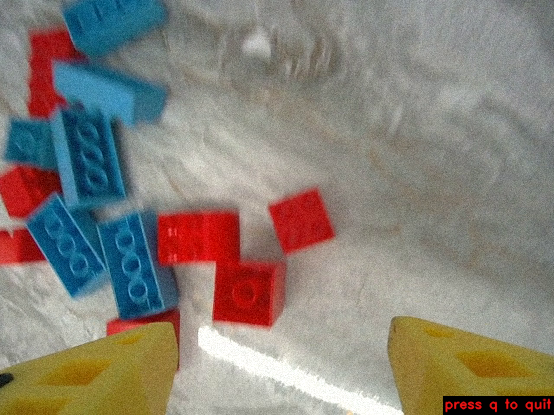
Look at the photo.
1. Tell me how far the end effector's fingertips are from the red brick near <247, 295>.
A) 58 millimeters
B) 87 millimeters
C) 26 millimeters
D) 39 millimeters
B)
